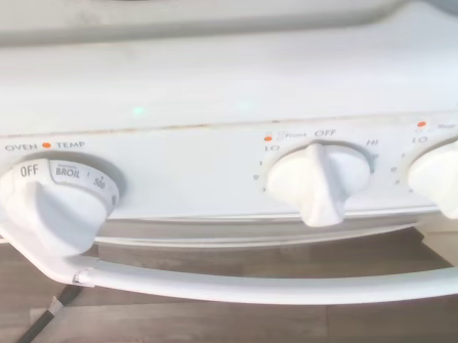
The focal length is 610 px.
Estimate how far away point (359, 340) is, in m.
1.137
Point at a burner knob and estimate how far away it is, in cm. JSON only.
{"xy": [320, 183], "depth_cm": 28.7}
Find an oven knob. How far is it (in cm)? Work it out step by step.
Location: (58, 197)
Edges: (28, 232), (85, 165)
Size in pixels = √((85 − 28)² + (232 − 165)²) = 88 px
Physical size ≈ 4.3 cm
Depth = focal length × physical size / size in pixels = 610 × 4.3 / 88 = 29.8 cm
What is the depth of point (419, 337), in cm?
113.5
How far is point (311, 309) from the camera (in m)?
1.149
